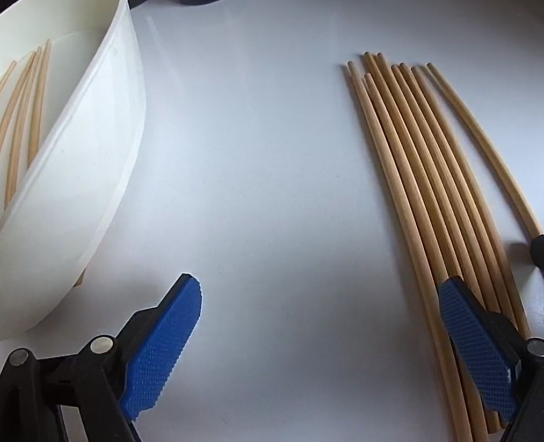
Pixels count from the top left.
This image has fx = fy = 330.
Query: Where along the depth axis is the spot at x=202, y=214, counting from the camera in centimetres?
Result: 17.1 cm
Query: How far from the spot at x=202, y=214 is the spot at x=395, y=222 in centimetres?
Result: 9.9 cm
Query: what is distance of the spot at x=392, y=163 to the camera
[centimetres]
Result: 16.3 cm
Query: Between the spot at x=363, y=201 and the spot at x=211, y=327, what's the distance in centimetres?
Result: 9.7 cm
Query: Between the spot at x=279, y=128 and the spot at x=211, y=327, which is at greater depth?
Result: the spot at x=279, y=128
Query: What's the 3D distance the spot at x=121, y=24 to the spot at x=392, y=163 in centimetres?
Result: 15.6 cm
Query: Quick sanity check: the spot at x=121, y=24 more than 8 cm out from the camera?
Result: yes
